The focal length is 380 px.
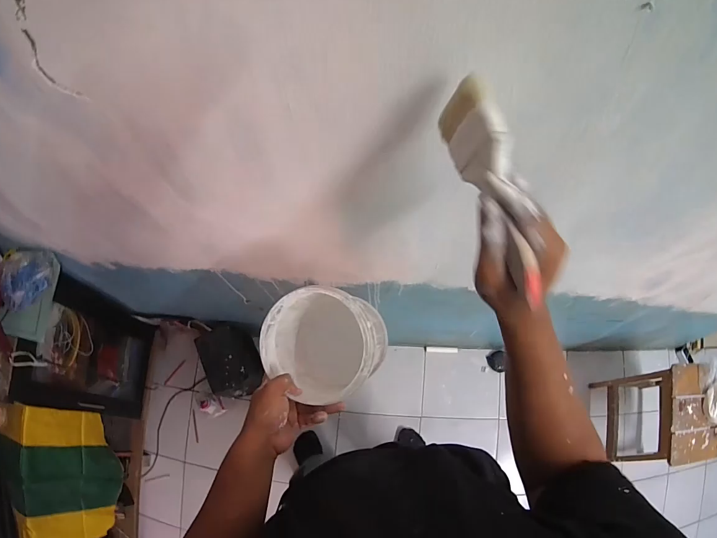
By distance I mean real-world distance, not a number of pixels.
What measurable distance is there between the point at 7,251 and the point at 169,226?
2.055 feet

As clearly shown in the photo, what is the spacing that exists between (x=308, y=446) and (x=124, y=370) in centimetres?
74.7

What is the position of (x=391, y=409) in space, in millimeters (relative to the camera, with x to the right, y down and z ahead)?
(117, 493, 1280)

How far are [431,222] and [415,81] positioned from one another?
271mm

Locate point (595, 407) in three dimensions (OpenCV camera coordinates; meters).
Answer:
(0.881, 0.495, 1.143)

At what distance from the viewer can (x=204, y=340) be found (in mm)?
1197

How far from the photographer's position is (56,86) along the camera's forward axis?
11.38 inches

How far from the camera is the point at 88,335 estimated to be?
968 millimetres

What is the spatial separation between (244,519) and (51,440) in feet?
2.615

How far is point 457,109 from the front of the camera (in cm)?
29.9

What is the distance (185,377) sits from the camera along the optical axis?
1.335 meters

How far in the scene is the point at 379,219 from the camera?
0.577 m

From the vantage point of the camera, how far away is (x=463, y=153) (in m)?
0.310

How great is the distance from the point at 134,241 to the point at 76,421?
624 mm

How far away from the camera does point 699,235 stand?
1.484ft

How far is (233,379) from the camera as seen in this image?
1131mm

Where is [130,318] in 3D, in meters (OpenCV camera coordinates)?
(-0.851, 0.176, 1.232)
